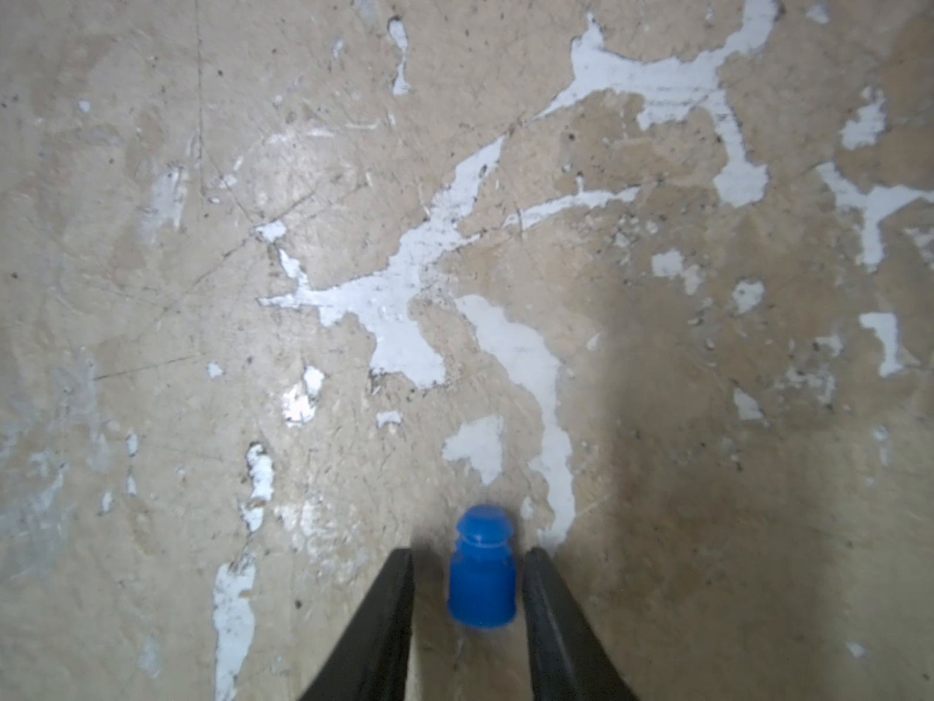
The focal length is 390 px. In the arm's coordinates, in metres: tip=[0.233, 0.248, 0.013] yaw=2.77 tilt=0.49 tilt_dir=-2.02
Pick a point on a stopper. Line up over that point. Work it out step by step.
Stopper: at (483, 576)
Spot straight below the gripper: (468, 573)
Offset right in the image ≈ 0.003 m
Offset up in the image ≈ 0.003 m
Image right, in the arm's axes = (cos(yaw), sin(yaw)) = (cos(2.77), sin(2.77)) = (-0.932, 0.363)
Image up, in the arm's axes = (-sin(yaw), cos(yaw)) = (-0.363, -0.932)
Move = offset right × image right + offset up × image up = 0.003 × (-0.932, 0.363) + 0.003 × (-0.363, -0.932) = (-0.004, -0.002) m
Goal = tip + move = (0.233, 0.248) + (-0.004, -0.002) = (0.229, 0.246) m
Length of the move = √((-0.004)² + (-0.002)²) = 0.004 m
Lined up before moving (within 0.02 m)? 0.004 < 0.02, so yes
